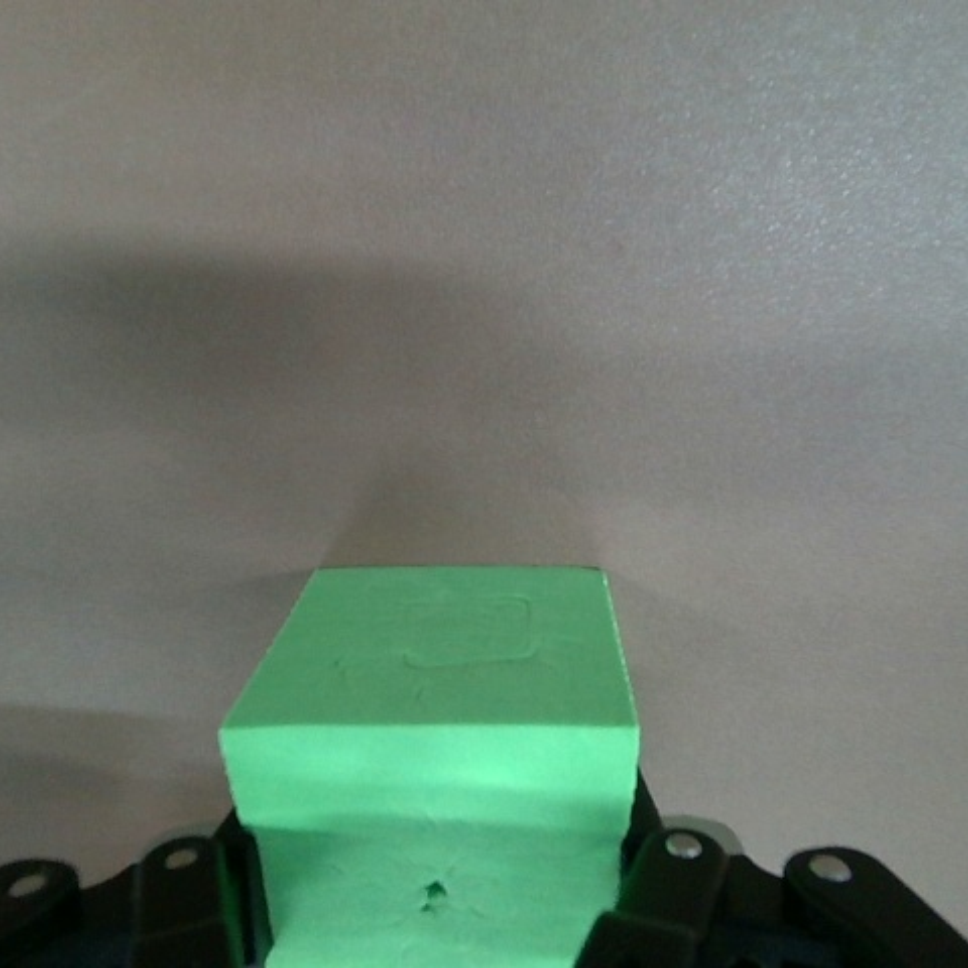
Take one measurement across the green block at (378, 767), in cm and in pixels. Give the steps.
True size: about 5.9 cm
Edge pixels: (226, 767), (636, 767)
Apparent size = 636 - 226 = 410 px
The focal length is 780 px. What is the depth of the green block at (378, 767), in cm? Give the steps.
Depth = focal length * true size / apparent size = 780 * 5.9 / 410 = 11.2 cm
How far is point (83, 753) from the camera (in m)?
0.18
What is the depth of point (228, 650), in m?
0.17
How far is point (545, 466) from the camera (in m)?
0.16
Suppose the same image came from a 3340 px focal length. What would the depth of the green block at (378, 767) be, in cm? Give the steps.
Depth = focal length * true size / apparent size = 3340 * 5.9 / 410 = 48.1 cm
